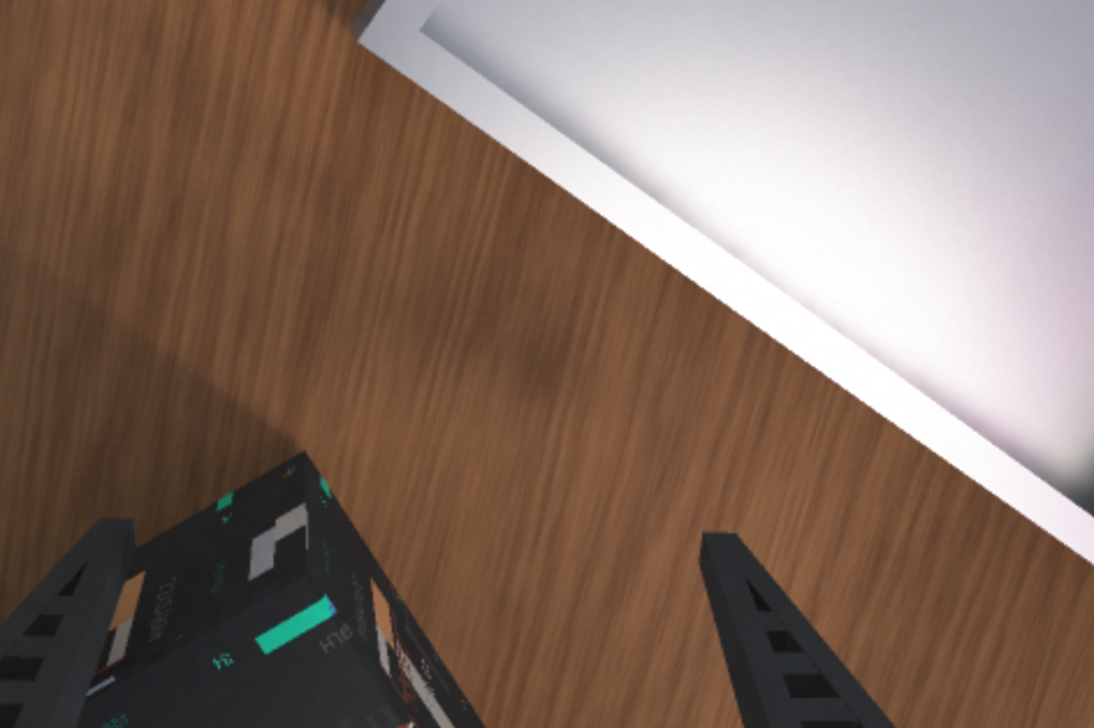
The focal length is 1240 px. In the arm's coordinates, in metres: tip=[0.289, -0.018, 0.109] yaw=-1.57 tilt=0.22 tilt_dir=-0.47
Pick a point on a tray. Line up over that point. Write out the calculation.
Tray: at (861, 59)
Going straight down, the gripper lands at: (400, 453)
Error right in the picture ≈ 0.061 m
Error up in the picture ≈ 0.058 m
Picture right, in the arm's axes = (cos(yaw), sin(yaw)) = (cos(-1.57), sin(-1.57)) = (0.001, -1.000)
Picture up, in the arm's axes = (-sin(yaw), cos(yaw)) = (1.000, 0.001)
Move = error right × picture right + error up × picture up = 0.061 × (0.001, -1.000) + 0.058 × (1.000, 0.001) = (0.058, -0.061) m
Target = tip + move = (0.289, -0.018) + (0.058, -0.061) = (0.347, -0.079) m
Distance to move = √(0.058² + (-0.061)²) = 0.084 m
Lined up already (within 0.02 m)? 0.084 ≥ 0.02, so no
